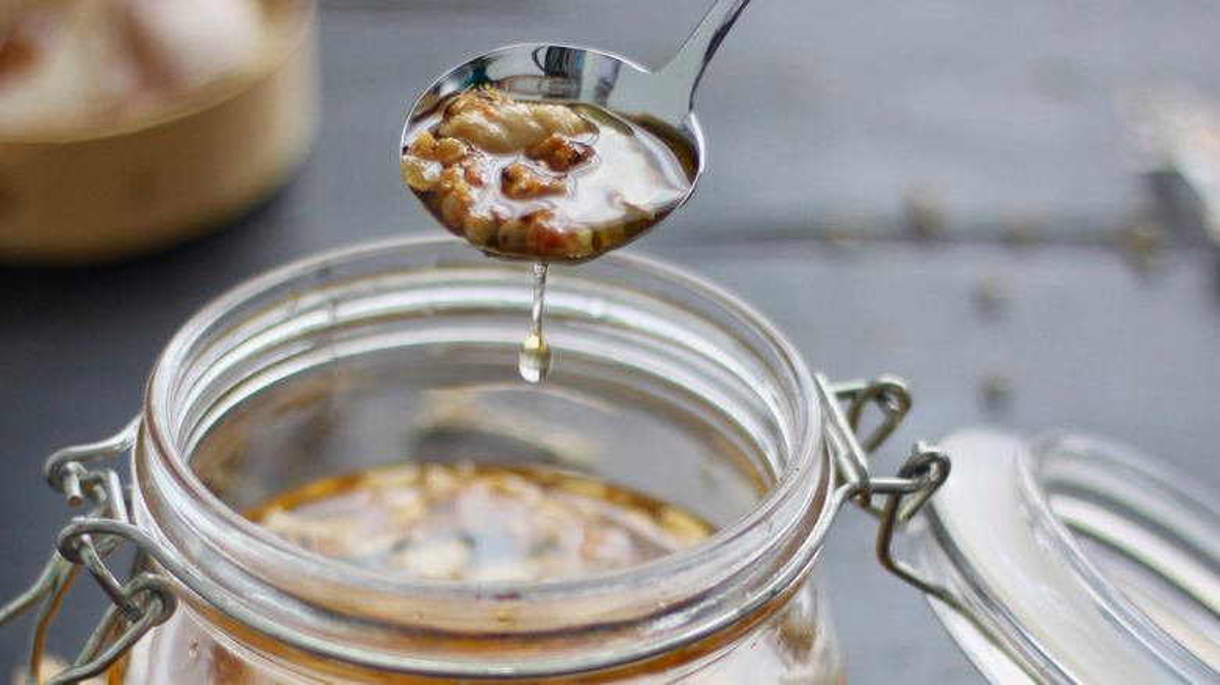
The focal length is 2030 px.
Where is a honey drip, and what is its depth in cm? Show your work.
Position in the image: (535, 340)
Opposite edges: (532, 382), (540, 263)
Size in pixels = √((540 - 532)² + (382 - 263)²) = 119 px
Physical size ≈ 1.7 cm
Depth = focal length × physical size / size in pixels = 2030 × 1.7 / 119 = 29.0 cm
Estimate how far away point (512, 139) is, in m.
0.29
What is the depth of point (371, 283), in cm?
30.7
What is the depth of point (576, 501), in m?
0.32
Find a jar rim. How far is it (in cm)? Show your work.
Position in the image: (737, 538)
Opposite edges: (146, 435), (831, 505)
Size in pixels = √((831 - 146)² + (505 - 435)²) = 689 px
Physical size ≈ 8.8 cm
Depth = focal length × physical size / size in pixels = 2030 × 8.8 / 689 = 25.9 cm
